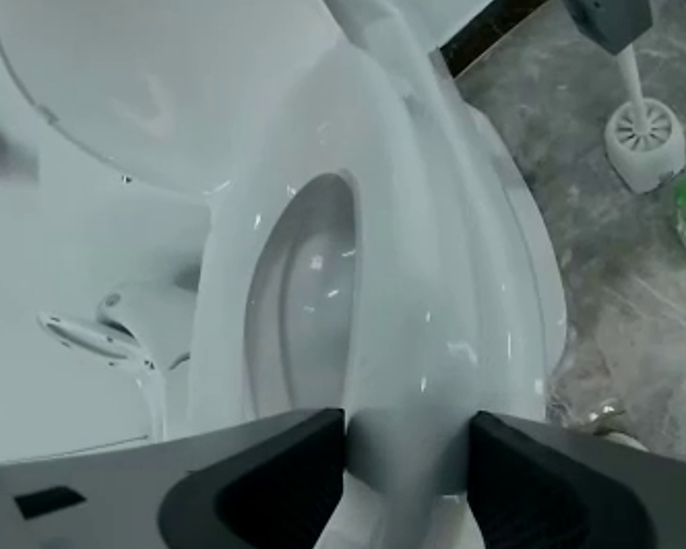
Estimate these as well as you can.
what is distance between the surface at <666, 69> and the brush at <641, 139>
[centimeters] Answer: Somewhere around 20.4 cm.
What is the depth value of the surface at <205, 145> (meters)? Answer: Estimated at 0.377 m.
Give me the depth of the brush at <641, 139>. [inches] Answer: Depth: 10.6 in.
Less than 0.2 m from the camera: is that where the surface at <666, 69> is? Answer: no
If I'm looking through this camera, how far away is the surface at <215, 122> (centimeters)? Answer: Close to 35.4 cm.
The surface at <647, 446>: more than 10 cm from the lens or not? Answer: yes
